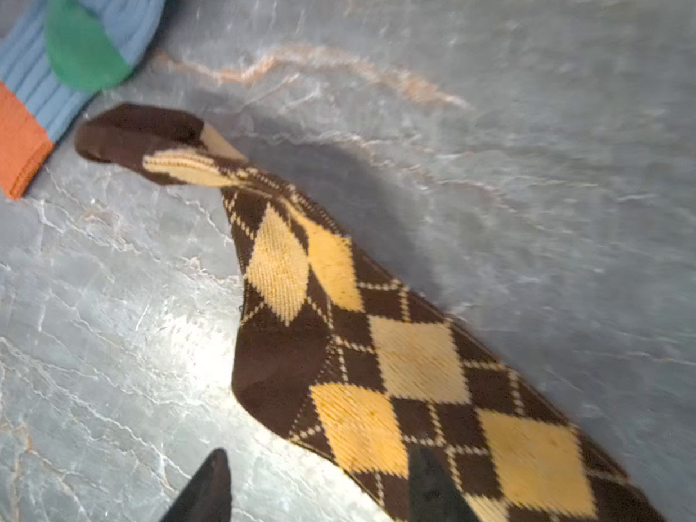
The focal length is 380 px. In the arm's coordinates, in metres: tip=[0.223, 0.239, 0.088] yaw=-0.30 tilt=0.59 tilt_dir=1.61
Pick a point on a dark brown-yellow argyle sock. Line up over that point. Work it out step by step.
Dark brown-yellow argyle sock: pixel (387, 351)
Spot straight below the gripper: (353, 402)
Offset right in the image ≈ 0.015 m
Offset up in the image ≈ 0.020 m
Image right, in the arm's axes = (cos(yaw), sin(yaw)) = (cos(-0.30), sin(-0.30)) = (0.955, -0.296)
Image up, in the arm's axes = (-sin(yaw), cos(yaw)) = (0.296, 0.955)
Move = offset right * image right + offset up * image up = 0.015 * (0.955, -0.296) + 0.020 * (0.296, 0.955) = (0.020, 0.015) m
Goal = tip + move = (0.223, 0.239) + (0.020, 0.015) = (0.243, 0.254) m
Length of the move = sqrt(0.020^2 + 0.015^2) = 0.025 m
Lined up before moving (within 0.02 m)? 0.025 >= 0.02, so no
